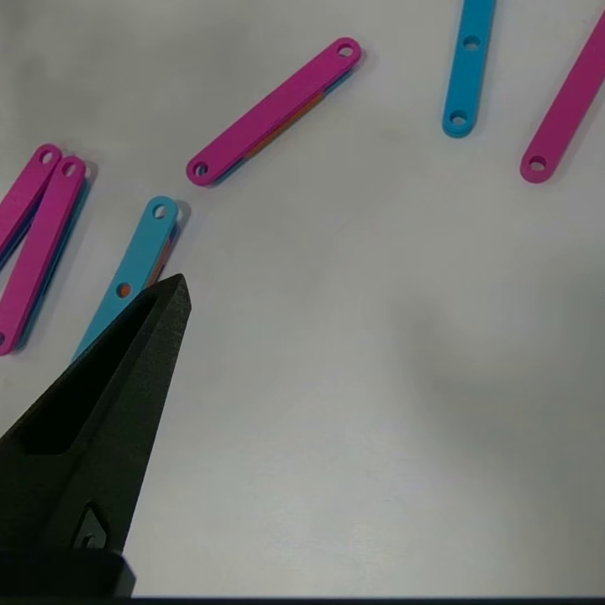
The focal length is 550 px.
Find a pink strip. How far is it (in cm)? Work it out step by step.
Pixel: (321, 72)
Endpoints: (191, 180), (357, 43)
Size in the image = √((357 − 191)² + (180 − 43)²) = 215 px
Real size ≈ 12.9 cm
Depth = focal length × real size ÷ size in the image = 550 × 12.9 ÷ 215 = 33.0 cm
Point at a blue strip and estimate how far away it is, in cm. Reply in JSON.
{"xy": [474, 61], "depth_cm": 31.4}
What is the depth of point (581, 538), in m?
0.248
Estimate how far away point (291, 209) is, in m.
0.318
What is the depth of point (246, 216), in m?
0.321
